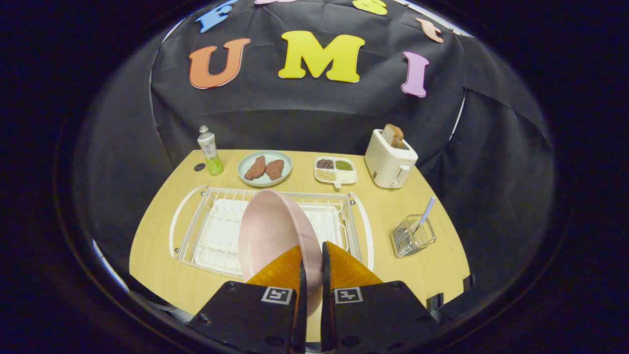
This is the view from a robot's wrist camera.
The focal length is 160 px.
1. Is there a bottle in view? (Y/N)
Y
